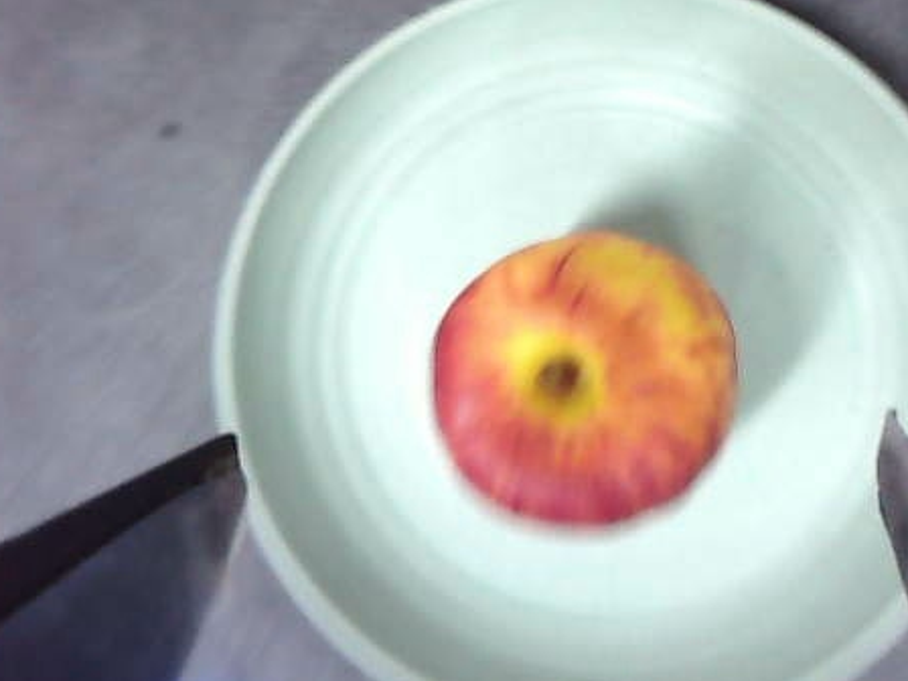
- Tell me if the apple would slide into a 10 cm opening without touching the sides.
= yes
